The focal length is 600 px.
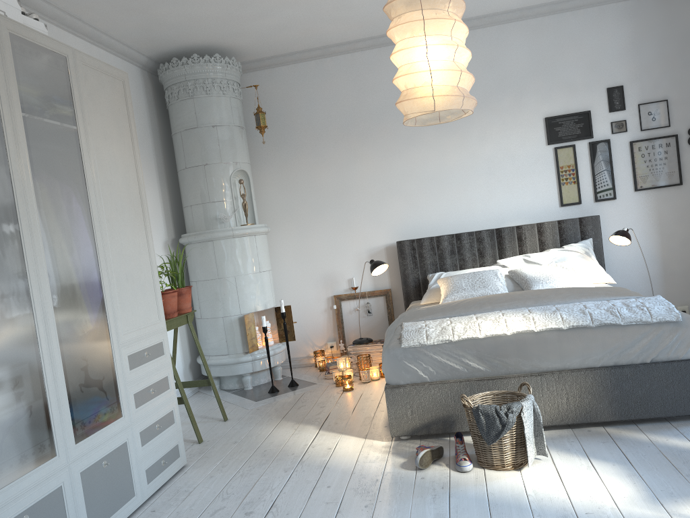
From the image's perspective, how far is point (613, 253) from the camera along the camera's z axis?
505 centimetres

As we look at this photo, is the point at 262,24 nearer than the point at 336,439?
No

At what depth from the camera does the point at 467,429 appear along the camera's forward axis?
3169 mm

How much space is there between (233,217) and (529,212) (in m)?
2.51

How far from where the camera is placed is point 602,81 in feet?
16.3

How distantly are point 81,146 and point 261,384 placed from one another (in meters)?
2.83

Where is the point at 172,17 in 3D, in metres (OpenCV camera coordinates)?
(-1.21, -1.76, 4.17)

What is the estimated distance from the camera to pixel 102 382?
327cm

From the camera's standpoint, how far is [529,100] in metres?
5.06

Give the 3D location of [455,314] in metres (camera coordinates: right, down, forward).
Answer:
(0.71, 0.29, 3.87)

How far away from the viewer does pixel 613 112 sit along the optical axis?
4.96 m

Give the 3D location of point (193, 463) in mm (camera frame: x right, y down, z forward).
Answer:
(-851, 1086, 3363)

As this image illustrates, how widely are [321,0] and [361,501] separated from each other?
3336 millimetres

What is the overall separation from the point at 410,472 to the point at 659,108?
12.5 ft

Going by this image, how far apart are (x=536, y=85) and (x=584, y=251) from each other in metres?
1.46

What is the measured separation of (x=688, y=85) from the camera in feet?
15.9

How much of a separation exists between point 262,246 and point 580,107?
9.55 feet

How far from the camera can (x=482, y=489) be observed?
256cm

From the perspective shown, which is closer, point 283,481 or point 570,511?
point 570,511

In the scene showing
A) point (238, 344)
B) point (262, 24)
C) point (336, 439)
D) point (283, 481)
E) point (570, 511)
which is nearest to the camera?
point (570, 511)

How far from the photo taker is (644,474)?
8.19ft

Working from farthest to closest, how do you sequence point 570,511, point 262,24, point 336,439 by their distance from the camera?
point 262,24
point 336,439
point 570,511

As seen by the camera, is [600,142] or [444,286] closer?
[444,286]
